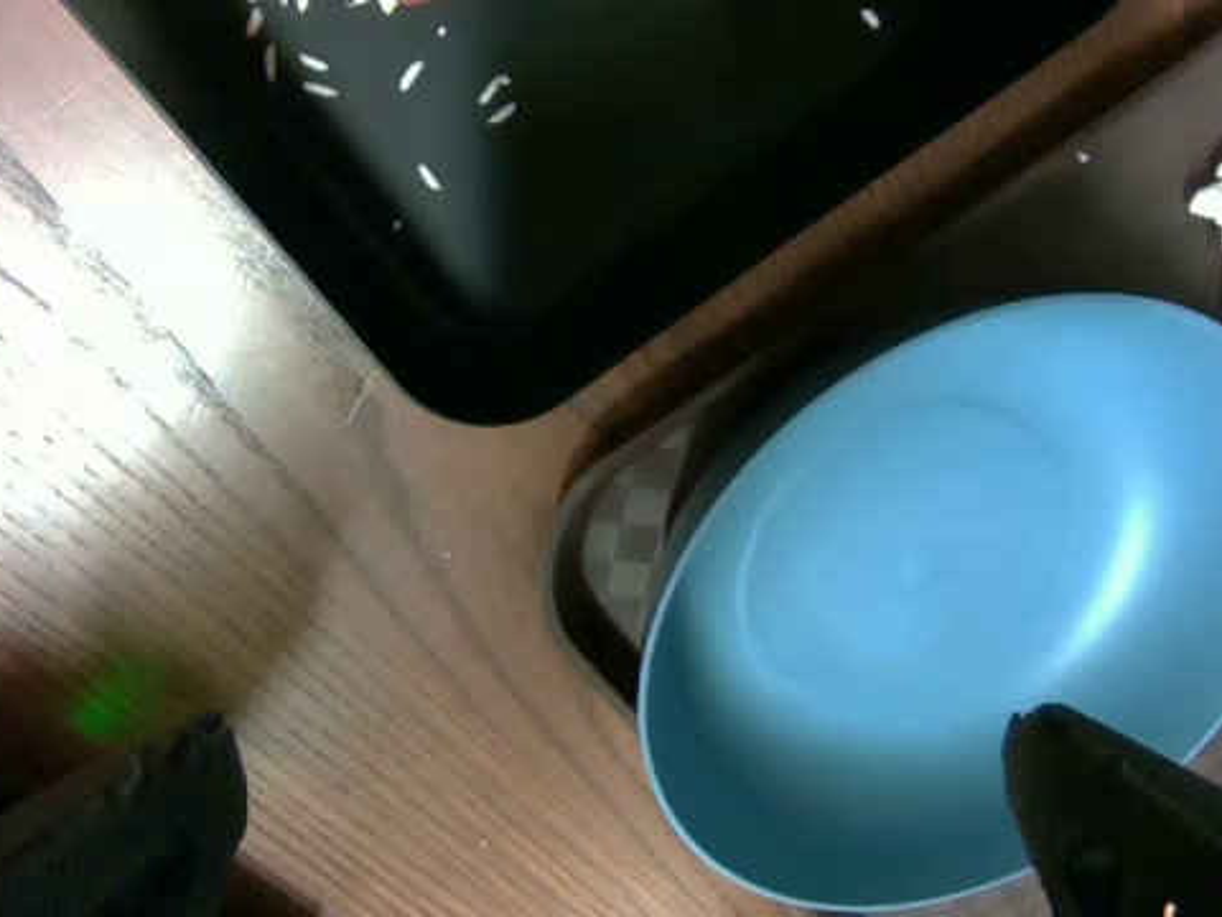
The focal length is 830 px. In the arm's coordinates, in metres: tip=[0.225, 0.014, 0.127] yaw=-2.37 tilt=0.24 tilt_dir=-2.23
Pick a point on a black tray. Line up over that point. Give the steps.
Black tray: pixel (507, 278)
Where the gripper would land: (512, 433)
Gap right in the picture ≈ 0.003 m
Gap up in the picture ≈ 0.026 m
Picture right, in the arm's axes = (cos(yaw), sin(yaw)) = (cos(-2.37), sin(-2.37)) = (-0.717, -0.697)
Picture up, in the arm's axes = (-sin(yaw), cos(yaw)) = (0.697, -0.717)
Move = gap right × picture right + gap up × picture up = 0.003 × (-0.717, -0.697) + 0.026 × (0.697, -0.717) = (0.016, -0.021) m
New position = tip + move = (0.225, 0.014) + (0.016, -0.021) = (0.241, -0.007) m
Distance to move = √(0.016² + (-0.021)²) = 0.026 m
Lined up to begin with (within 0.02 m)? 0.026 ≥ 0.02, so no
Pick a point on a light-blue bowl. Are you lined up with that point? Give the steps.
Light-blue bowl: pixel (1001, 538)
Where the gripper would land: (512, 433)
Gap right in the picture ≈ 0.161 m
Gap up in the picture ≈ -0.063 m
Picture right, in the arm's axes = (cos(yaw), sin(yaw)) = (cos(-2.37), sin(-2.37)) = (-0.717, -0.697)
Picture up, in the arm's axes = (-sin(yaw), cos(yaw)) = (0.697, -0.717)
Move = gap right × picture right + gap up × picture up = 0.161 × (-0.717, -0.697) + (-0.063) × (0.697, -0.717) = (-0.159, -0.067) m
New position = tip + move = (0.225, 0.014) + (-0.159, -0.067) = (0.066, -0.053) m
Distance to move = √((-0.159)² + (-0.067)²) = 0.173 m
Lined up (within 0.02 m)? 0.173 ≥ 0.02, so no
